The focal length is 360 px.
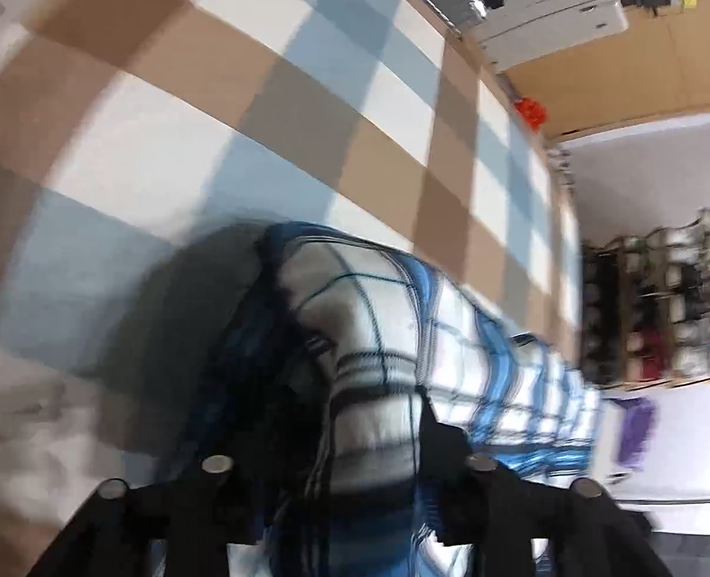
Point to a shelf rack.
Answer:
(665, 310)

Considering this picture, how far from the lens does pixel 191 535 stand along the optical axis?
2.03 inches

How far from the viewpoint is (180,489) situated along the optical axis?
64 mm

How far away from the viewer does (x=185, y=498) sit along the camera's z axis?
0.062 meters

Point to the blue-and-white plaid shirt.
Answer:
[372, 376]

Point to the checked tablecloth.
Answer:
(231, 99)

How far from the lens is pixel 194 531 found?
53 millimetres
